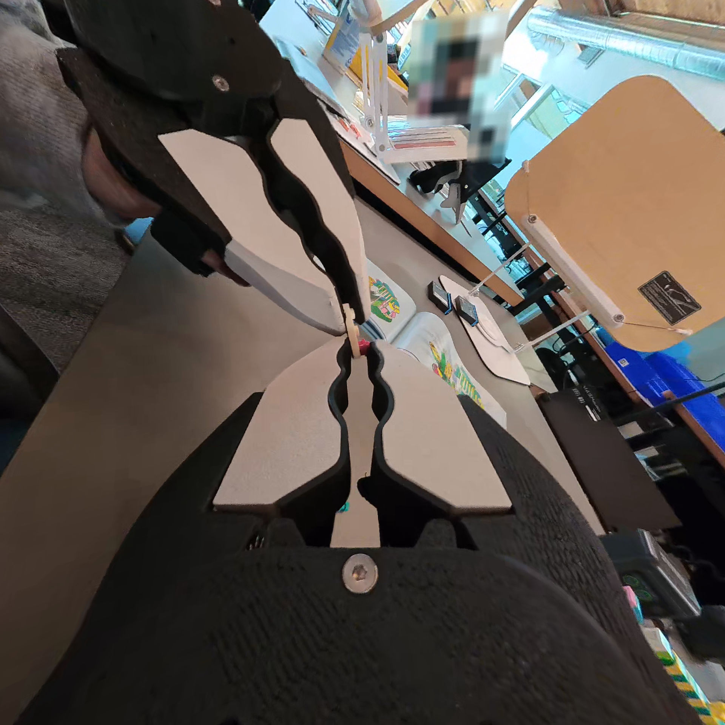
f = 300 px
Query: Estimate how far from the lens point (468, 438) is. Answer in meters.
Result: 0.080 m
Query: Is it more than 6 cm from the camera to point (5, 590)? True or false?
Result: True
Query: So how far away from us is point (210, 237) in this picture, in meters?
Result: 0.109 m
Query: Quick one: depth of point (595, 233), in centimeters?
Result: 44.7 cm
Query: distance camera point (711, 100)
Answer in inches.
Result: 118.9 in
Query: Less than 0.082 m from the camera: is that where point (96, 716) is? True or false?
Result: True
